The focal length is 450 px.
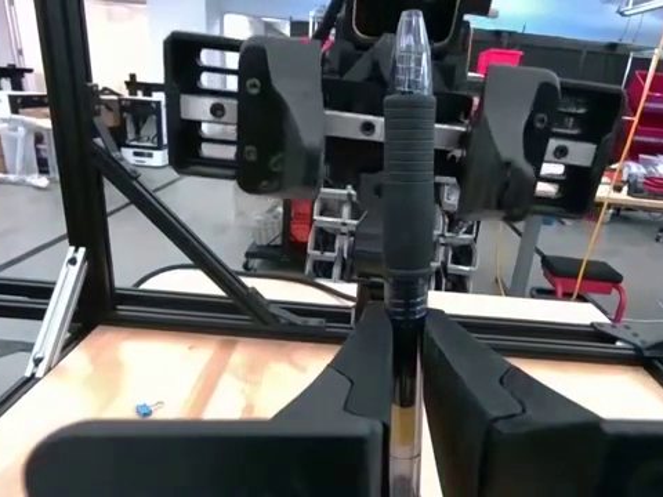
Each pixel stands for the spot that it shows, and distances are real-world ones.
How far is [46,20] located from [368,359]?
54.0cm

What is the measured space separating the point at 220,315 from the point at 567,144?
0.497 metres

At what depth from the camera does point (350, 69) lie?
0.196m

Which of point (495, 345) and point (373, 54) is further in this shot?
point (495, 345)

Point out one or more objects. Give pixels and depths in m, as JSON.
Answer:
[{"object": "pen", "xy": [406, 207], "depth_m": 0.093}]

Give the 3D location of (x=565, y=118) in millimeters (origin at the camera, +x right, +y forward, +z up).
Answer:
(101, 186, 56)

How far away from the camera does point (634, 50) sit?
13.689 feet

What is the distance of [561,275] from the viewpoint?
2.169 m

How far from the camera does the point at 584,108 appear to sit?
0.183m

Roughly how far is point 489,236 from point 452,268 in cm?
128.3

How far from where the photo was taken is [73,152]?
50.4 centimetres

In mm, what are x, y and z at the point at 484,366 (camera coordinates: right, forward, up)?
(25, 72, -19)

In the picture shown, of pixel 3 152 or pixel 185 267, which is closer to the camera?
pixel 185 267

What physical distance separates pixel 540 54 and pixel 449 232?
3.137 metres

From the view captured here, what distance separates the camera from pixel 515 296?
2.508 metres

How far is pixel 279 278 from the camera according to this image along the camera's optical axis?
747 millimetres

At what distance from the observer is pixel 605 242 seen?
3.751m
